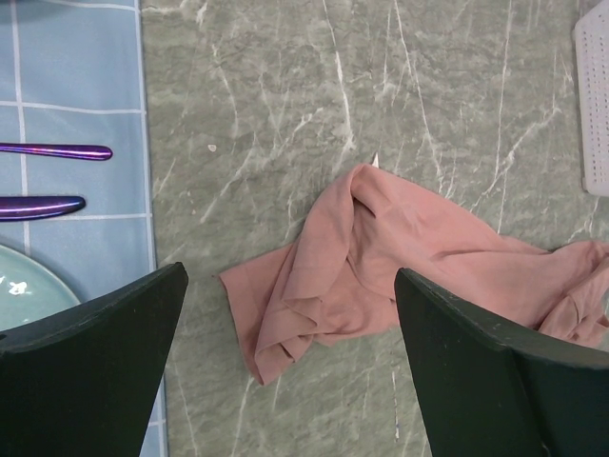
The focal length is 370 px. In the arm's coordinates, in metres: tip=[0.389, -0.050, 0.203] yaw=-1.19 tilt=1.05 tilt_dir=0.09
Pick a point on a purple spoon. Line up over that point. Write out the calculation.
Purple spoon: pixel (68, 151)
Going straight down, the gripper lands at: (198, 270)
Offset right in the image ≈ -0.100 m
Offset up in the image ≈ 0.087 m
Image right, in the arm's axes = (cos(yaw), sin(yaw)) = (cos(-1.19), sin(-1.19)) = (0.372, -0.928)
Image up, in the arm's axes = (-sin(yaw), cos(yaw)) = (0.928, 0.372)
Move = offset right × image right + offset up × image up = -0.100 × (0.372, -0.928) + 0.087 × (0.928, 0.372) = (0.044, 0.125) m
Target = tip + move = (0.389, -0.050) + (0.044, 0.125) = (0.433, 0.075) m
Distance to move = √(0.044² + 0.125²) = 0.133 m
Lined up already (within 0.02 m)? 0.133 ≥ 0.02, so no
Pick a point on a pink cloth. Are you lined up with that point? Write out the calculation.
Pink cloth: pixel (322, 288)
Going straight down, the gripper lands at: (198, 270)
Offset right in the image ≈ 0.098 m
Offset up in the image ≈ -0.014 m
Image right, in the arm's axes = (cos(yaw), sin(yaw)) = (cos(-1.19), sin(-1.19)) = (0.372, -0.928)
Image up, in the arm's axes = (-sin(yaw), cos(yaw)) = (0.928, 0.372)
Move = offset right × image right + offset up × image up = 0.098 × (0.372, -0.928) + (-0.014) × (0.928, 0.372) = (0.023, -0.096) m
Target = tip + move = (0.389, -0.050) + (0.023, -0.096) = (0.412, -0.146) m
Distance to move = √(0.023² + (-0.096)²) = 0.099 m
Lined up (within 0.02 m)? 0.099 ≥ 0.02, so no
